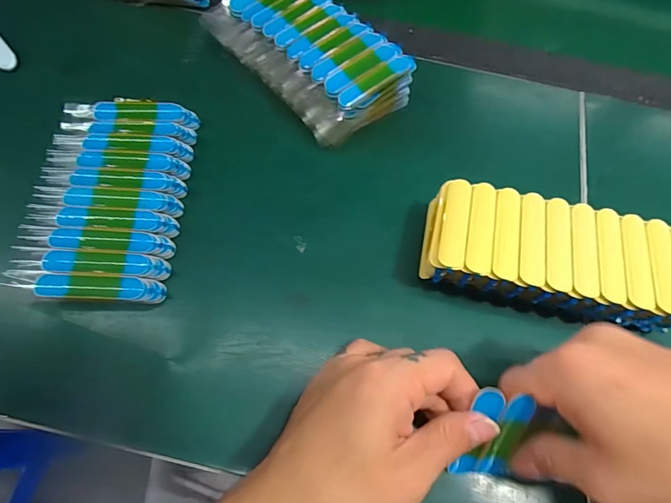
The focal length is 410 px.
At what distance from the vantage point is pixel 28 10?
0.372 meters

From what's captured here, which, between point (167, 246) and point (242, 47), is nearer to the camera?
point (167, 246)

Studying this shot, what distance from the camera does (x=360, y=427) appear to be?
17.3cm

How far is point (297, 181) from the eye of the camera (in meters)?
0.306

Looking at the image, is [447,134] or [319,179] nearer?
[319,179]

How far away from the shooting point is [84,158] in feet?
0.949

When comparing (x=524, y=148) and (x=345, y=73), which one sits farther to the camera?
(x=524, y=148)

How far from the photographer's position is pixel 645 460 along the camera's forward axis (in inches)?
6.01

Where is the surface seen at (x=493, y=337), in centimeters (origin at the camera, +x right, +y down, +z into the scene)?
(10.2, 5.6, 25.8)

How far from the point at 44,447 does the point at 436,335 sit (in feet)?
2.656

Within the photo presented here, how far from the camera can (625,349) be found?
0.171 metres

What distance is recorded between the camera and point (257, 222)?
292 mm

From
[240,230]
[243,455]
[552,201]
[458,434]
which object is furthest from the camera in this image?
[240,230]

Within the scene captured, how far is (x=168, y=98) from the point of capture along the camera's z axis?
33.5 cm

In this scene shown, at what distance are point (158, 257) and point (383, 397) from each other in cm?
17.5

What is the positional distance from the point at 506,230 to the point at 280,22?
23.6 centimetres

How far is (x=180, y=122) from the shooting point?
314 millimetres

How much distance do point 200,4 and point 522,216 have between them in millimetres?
336

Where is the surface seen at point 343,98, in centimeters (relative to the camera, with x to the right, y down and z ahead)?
(0.6, -10.8, 29.4)

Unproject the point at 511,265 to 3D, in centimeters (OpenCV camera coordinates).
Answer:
(10.2, 0.8, 23.3)

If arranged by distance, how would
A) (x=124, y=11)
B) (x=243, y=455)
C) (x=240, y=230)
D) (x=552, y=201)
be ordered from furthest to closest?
(x=124, y=11) > (x=240, y=230) > (x=552, y=201) > (x=243, y=455)

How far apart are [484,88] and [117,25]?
32.4 cm

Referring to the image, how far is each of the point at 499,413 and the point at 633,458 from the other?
0.174 feet
